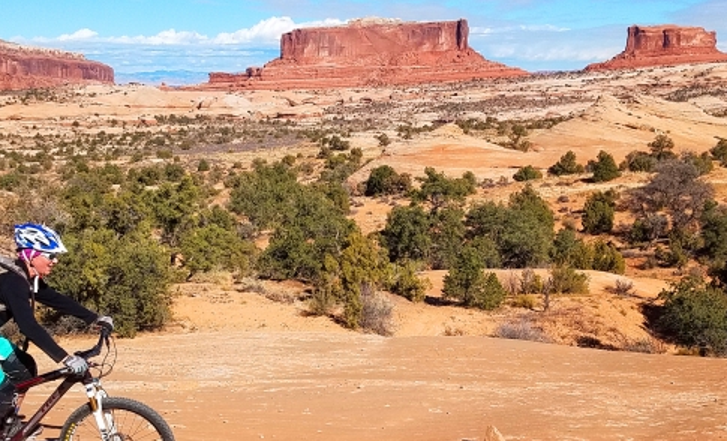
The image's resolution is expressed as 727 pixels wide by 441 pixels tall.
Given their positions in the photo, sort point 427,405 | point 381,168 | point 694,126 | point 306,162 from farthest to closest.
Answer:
point 694,126
point 306,162
point 381,168
point 427,405

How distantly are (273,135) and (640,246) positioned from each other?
127 ft

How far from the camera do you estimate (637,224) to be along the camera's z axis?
92.4ft

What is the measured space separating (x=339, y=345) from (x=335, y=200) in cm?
2017

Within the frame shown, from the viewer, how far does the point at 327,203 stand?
27.1 meters

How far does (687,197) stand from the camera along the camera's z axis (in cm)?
2891

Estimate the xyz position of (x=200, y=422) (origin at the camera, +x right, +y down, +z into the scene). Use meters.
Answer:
(-1.59, 1.97, 7.19)

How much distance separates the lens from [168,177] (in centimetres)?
3506

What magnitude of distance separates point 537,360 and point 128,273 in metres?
7.70

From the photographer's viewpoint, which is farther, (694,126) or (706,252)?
(694,126)

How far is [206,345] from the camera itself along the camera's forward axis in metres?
11.5

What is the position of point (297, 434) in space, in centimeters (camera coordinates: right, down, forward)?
(-63, 203, 707)

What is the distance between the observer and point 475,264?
18.3m

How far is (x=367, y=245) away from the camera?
723 inches

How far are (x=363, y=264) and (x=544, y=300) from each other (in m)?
4.44

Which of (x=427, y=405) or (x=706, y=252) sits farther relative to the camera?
(x=706, y=252)

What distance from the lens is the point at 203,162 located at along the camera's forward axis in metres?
42.1

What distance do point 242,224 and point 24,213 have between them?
7.51m

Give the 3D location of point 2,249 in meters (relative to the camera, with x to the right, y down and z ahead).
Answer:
(-10.03, 0.81, 20.38)

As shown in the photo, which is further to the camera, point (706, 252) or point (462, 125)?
point (462, 125)

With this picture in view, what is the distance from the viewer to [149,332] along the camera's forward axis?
14.1 m

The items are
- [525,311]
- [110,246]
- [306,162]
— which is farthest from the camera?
[306,162]

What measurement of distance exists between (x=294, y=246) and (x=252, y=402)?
12292 mm
